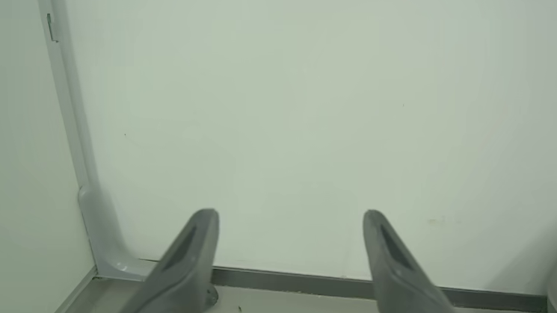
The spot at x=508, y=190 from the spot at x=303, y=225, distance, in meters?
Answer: Approximately 0.368 meters.
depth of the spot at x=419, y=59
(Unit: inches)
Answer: Approximately 21.7 inches.
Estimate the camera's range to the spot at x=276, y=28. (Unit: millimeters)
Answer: Approximately 550 millimeters.
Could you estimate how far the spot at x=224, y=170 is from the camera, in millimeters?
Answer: Approximately 644 millimeters.
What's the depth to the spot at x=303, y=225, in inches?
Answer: Approximately 26.8 inches.
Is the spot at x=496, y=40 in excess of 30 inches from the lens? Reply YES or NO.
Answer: NO.
